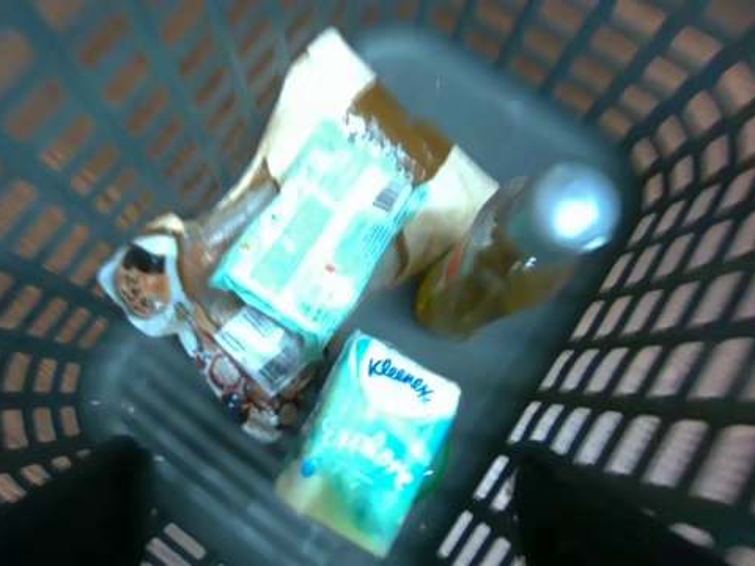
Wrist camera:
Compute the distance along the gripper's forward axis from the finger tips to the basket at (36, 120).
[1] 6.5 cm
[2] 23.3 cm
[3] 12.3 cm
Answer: 3
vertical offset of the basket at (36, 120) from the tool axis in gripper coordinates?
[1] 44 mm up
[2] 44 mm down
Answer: 1
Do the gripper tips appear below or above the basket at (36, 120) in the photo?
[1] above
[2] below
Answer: 2
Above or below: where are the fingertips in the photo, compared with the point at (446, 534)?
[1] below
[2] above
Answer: 2
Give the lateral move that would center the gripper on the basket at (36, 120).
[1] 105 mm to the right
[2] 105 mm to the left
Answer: 2
